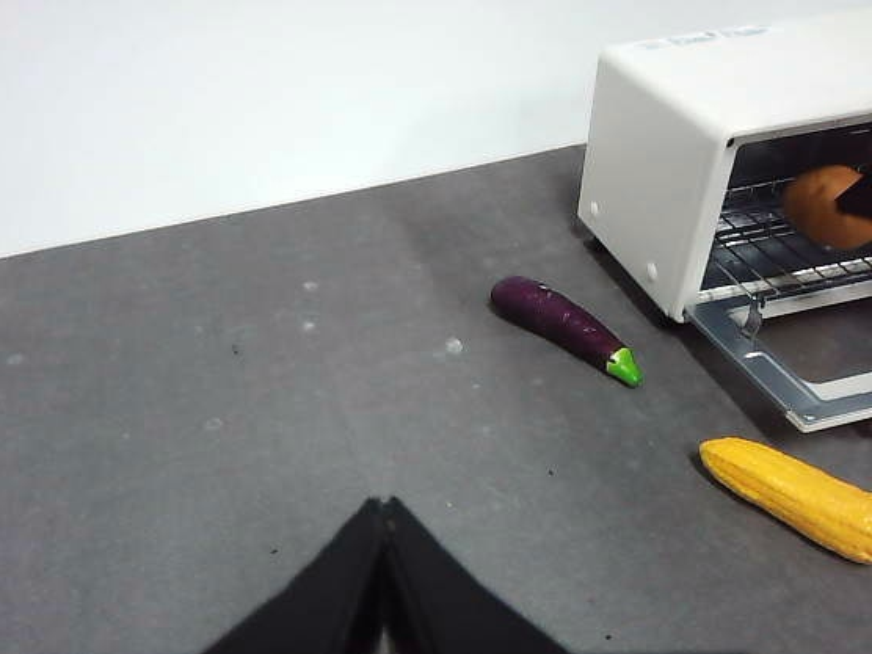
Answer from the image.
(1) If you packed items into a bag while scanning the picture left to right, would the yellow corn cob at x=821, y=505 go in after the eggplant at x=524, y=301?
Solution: Yes
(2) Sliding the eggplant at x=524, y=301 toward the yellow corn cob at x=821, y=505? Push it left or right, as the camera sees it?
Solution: Right
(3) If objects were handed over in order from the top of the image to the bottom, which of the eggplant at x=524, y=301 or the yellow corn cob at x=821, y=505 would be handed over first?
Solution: The eggplant
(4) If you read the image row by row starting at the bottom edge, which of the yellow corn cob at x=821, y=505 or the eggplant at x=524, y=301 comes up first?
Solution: The yellow corn cob
